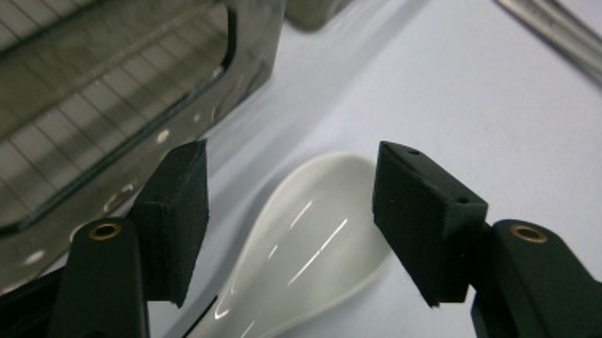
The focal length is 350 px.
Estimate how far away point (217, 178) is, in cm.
13.7
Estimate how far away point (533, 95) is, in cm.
17.2
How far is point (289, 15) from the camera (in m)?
0.174
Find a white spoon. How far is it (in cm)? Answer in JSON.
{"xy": [307, 237], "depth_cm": 12.8}
